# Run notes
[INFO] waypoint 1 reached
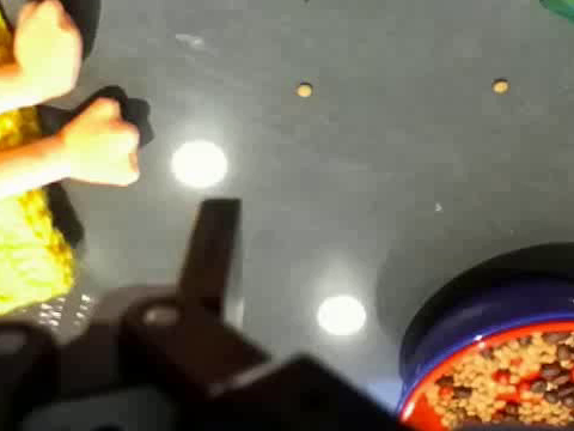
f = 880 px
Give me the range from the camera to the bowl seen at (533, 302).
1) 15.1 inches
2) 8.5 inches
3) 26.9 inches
1
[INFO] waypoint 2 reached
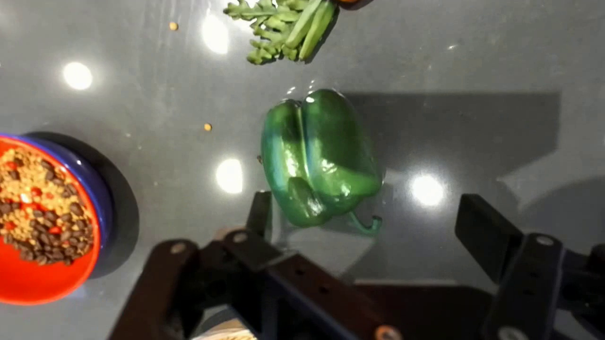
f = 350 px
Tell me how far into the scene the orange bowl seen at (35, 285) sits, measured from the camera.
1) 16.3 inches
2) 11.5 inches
2
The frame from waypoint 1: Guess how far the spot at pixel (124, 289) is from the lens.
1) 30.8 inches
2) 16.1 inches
2
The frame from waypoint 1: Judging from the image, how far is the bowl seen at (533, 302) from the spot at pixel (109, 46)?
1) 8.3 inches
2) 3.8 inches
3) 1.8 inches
1
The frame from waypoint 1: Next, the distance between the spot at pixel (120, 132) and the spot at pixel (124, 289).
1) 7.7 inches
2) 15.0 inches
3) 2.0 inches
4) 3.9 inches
4
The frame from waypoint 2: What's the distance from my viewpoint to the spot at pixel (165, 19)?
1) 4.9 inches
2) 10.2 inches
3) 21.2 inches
2
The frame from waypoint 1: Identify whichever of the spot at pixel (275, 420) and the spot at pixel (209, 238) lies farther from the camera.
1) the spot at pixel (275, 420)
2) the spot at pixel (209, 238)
2
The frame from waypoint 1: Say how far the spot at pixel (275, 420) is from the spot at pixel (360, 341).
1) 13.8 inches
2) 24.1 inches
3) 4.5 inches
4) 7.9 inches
1
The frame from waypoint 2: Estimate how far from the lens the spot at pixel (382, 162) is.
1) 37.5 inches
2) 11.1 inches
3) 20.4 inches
2
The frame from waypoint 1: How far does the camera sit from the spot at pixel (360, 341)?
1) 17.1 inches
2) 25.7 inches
1
